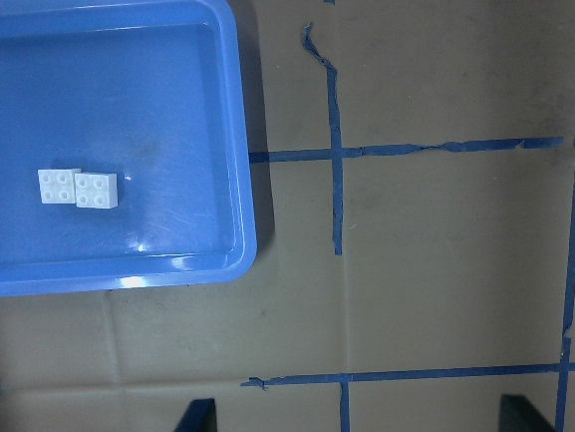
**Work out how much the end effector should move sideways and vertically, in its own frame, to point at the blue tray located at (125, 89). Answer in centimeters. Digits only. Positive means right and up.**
-19.8, 16.8

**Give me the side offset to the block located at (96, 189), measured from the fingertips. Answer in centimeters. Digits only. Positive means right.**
-22.6

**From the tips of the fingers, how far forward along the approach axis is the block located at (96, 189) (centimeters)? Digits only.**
28.8

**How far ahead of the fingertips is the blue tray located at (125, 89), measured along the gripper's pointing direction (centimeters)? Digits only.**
29.8

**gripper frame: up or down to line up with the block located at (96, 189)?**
up

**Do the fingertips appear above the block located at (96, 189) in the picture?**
no

